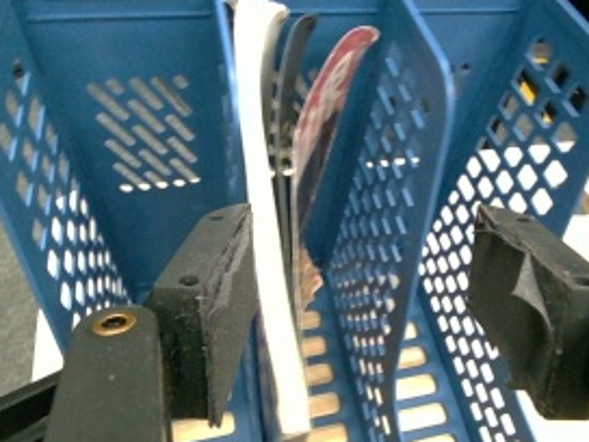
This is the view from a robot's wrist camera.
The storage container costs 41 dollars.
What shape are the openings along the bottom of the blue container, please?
They are elongated slots with rounded ends.

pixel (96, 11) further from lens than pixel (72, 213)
no

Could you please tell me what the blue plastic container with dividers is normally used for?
It is normally used for holding and organizing items in separate compartments.

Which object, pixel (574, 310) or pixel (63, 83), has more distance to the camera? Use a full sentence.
Of the two, pixel (574, 310) and pixel (63, 83), the farther is pixel (63, 83).

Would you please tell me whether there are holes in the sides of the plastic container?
Yes, there are.

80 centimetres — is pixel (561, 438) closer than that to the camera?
yes

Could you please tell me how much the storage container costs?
The storage container costs 41 dollars.

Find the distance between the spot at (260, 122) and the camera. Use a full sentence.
The range from the camera to the spot at (260, 122) is 16.7 centimetres.

